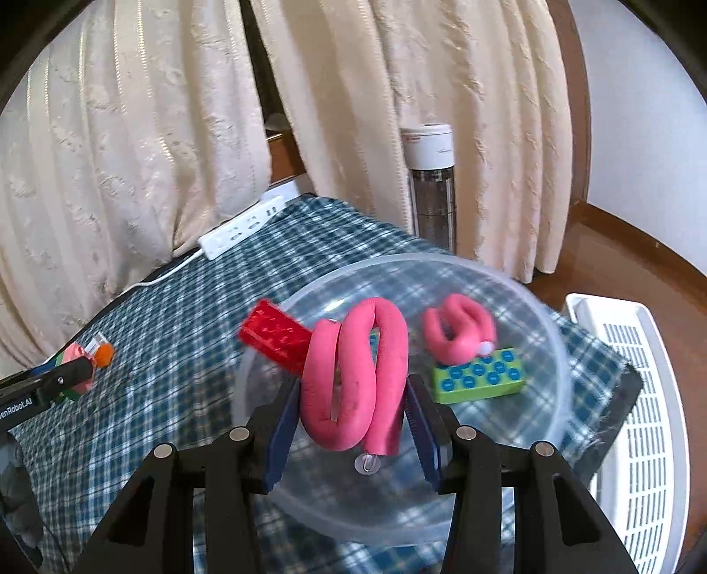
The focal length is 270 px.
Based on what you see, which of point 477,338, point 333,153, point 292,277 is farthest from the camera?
point 333,153

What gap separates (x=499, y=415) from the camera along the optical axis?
149 mm

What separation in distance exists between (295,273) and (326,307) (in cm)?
9.5

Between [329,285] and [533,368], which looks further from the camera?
[329,285]

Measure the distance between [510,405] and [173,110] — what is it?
668 millimetres

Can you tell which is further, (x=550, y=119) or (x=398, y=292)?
(x=550, y=119)

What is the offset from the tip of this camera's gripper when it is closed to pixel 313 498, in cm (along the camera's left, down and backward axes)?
(2.6, 7.5, -0.3)

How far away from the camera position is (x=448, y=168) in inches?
20.71

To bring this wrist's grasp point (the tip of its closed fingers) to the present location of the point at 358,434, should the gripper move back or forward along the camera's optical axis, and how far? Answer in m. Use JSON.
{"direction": "back", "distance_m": 0.030}

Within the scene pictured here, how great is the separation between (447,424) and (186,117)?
2.027 feet

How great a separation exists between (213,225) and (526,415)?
516 millimetres

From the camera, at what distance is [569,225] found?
5.096 feet

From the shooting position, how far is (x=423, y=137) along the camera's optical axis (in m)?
0.467

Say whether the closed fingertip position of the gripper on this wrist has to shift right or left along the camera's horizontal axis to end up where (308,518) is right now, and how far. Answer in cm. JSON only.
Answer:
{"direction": "left", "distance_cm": 2.3}

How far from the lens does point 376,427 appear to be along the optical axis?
0.337 ft

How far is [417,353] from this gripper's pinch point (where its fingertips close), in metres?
0.081

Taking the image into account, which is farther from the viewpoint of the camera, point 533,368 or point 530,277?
point 530,277

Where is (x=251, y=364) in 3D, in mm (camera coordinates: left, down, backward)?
(76, 39, -188)

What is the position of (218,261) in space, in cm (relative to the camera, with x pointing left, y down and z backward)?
(23.9, -8.7, -43.1)

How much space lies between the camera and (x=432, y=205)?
1.976 feet

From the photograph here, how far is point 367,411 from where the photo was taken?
4.08 inches

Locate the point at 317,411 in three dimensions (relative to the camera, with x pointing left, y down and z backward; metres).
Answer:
(0.015, 0.041, -0.106)

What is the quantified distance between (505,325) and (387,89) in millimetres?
455

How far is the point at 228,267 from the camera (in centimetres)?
39.7

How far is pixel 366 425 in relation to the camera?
0.332 ft

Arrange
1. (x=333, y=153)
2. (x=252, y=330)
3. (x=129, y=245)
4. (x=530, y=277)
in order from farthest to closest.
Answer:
(x=530, y=277), (x=333, y=153), (x=129, y=245), (x=252, y=330)

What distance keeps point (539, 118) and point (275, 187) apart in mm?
976
